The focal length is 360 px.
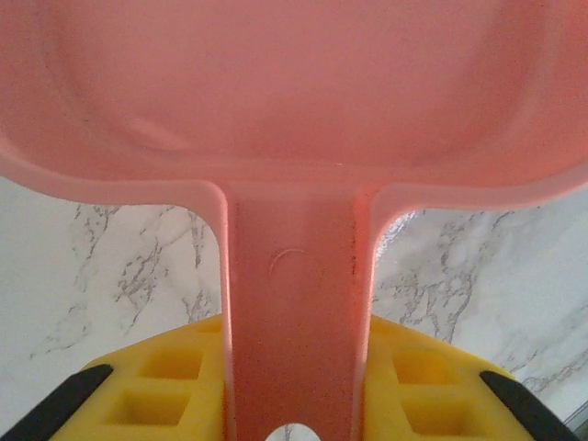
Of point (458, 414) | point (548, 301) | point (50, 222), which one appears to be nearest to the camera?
point (458, 414)

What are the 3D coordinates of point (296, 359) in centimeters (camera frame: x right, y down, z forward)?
(0.1, 2.5, 6.3)

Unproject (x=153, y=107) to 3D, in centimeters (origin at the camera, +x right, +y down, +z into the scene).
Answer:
(-3.5, -2.8, 9.1)

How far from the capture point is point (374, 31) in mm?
88

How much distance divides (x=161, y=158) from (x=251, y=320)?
50 millimetres

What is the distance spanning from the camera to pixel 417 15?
87mm

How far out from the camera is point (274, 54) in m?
0.09

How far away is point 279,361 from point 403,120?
0.214 ft

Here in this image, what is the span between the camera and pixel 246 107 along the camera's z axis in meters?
0.09

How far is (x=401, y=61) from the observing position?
8.9 centimetres

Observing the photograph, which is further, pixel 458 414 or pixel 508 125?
pixel 508 125

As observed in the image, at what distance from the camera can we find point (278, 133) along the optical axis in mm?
93

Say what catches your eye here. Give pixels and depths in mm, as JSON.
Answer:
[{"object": "pink dustpan", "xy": [294, 101], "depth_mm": 91}]

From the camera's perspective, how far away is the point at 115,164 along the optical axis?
0.257 feet

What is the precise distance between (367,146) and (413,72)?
0.02 meters

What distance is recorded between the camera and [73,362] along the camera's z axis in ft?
0.50

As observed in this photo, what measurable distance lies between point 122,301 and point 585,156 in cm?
15.0

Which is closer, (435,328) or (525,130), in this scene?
(525,130)
